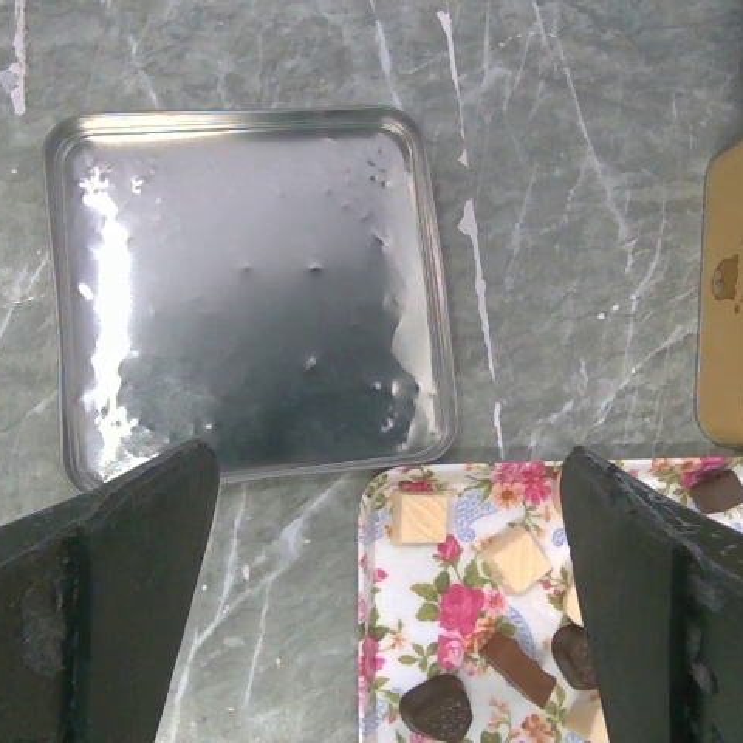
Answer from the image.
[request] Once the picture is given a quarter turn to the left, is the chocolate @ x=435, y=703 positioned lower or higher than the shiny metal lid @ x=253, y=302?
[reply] higher
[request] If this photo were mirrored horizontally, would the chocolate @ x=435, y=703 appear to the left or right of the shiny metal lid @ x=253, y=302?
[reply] left
